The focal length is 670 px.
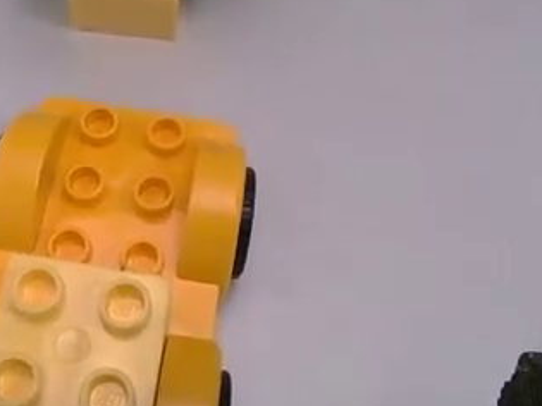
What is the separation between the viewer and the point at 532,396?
0.096 m

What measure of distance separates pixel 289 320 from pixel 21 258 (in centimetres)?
7.1

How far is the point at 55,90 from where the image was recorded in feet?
0.607

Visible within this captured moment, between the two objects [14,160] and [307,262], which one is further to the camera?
[307,262]

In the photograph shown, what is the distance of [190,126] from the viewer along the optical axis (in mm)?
163

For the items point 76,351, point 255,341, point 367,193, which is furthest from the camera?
point 367,193

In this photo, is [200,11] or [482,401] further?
[200,11]

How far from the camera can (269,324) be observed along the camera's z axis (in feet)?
0.548

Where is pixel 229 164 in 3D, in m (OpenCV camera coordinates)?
(-0.009, -0.009, 0.150)

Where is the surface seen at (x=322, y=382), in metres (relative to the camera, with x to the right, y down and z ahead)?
(0.011, 0.041, 0.163)

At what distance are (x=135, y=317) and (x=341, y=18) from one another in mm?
130

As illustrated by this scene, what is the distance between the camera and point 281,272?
0.568ft

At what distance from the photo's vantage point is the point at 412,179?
0.192 meters

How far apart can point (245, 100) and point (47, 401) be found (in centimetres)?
10.7

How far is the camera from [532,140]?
0.204m

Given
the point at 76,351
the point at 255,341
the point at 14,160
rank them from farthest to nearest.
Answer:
1. the point at 255,341
2. the point at 14,160
3. the point at 76,351

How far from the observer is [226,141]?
0.527 ft

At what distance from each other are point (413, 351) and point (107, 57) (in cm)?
11.6

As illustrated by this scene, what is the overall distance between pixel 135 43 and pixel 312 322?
0.096 metres

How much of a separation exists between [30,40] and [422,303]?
132 millimetres

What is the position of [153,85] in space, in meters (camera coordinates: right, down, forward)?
(-0.034, -0.034, 0.191)

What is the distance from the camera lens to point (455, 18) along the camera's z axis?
0.221 m

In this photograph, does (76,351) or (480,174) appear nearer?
(76,351)
